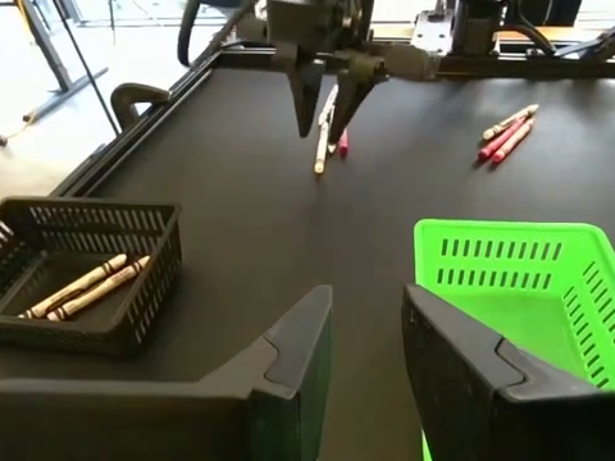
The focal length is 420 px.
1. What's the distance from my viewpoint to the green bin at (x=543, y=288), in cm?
27.6 cm
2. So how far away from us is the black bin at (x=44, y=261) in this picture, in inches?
13.6 in
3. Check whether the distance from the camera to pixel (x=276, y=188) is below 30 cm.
No
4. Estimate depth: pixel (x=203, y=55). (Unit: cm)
61.9 cm
